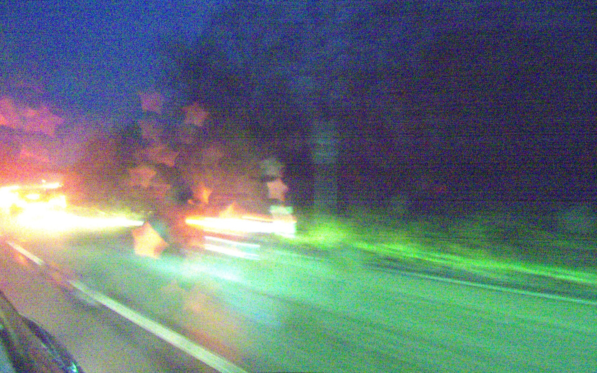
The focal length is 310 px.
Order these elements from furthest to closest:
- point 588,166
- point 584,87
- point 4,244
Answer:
point 588,166 → point 4,244 → point 584,87

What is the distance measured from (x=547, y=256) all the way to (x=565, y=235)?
0.83 meters

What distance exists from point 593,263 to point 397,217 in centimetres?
485

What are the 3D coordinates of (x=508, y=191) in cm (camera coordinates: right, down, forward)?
(654, 19, 945)

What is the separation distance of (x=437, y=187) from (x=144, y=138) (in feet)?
106

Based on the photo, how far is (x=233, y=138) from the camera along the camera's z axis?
17484 mm

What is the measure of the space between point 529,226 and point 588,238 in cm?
111

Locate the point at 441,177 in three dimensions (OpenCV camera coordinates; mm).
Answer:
(5355, -267, 11275)

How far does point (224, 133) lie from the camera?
18.6 meters

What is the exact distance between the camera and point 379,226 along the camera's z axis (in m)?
10.1

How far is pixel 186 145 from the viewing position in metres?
25.7

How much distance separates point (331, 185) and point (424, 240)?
5.34 meters

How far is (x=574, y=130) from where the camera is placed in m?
9.57

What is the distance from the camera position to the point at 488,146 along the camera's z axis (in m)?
11.3

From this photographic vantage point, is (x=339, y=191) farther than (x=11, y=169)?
No

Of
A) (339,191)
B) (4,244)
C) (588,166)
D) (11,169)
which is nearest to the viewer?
(4,244)

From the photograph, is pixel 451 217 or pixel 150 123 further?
pixel 150 123

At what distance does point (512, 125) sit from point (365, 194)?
16.9 feet

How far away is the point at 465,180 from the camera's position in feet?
34.5

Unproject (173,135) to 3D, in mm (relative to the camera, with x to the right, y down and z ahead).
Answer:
(-10667, -4271, 27575)

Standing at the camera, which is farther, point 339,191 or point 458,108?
point 339,191

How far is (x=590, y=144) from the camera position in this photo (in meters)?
9.40

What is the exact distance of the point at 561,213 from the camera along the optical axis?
7.89 meters
